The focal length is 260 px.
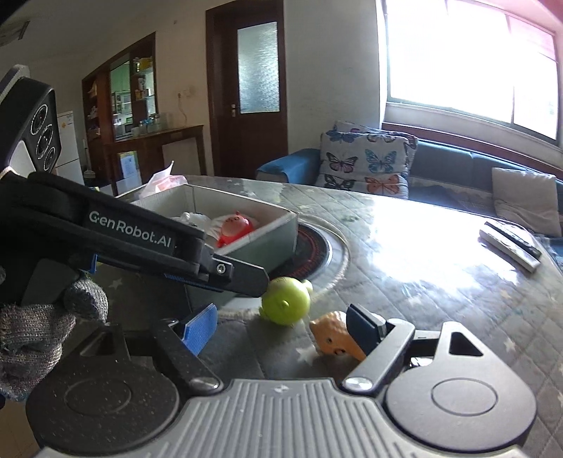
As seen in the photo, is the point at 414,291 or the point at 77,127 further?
the point at 77,127

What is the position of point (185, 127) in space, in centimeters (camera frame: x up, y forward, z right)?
(124.5, 245.1, -102.3)

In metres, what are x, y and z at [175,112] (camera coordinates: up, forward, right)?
(1.471, 2.478, -1.187)

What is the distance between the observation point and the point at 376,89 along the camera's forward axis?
5.449ft

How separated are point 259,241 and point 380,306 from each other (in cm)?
16.5

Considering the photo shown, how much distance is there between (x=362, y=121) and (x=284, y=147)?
736 mm

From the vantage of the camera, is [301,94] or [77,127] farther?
[77,127]

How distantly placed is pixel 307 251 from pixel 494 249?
37.5 centimetres

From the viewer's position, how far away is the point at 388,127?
6.180 feet

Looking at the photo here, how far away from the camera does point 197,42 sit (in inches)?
78.24

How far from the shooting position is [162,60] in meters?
2.22

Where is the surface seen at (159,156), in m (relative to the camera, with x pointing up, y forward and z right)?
(1.051, 2.773, -1.468)

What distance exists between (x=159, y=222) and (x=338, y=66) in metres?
2.17

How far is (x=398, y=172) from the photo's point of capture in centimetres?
150.3

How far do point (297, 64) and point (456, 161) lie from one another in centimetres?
146.4

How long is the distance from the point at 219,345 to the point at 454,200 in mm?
1827

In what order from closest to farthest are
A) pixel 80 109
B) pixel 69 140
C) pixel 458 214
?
pixel 458 214 < pixel 69 140 < pixel 80 109

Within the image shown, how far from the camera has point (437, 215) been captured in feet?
1.73

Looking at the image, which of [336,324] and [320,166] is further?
[320,166]

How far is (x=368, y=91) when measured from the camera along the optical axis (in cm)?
169.0

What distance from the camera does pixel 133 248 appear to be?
0.09 m

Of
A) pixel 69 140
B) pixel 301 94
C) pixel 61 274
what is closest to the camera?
pixel 61 274

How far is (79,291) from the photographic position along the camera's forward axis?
4.03 inches
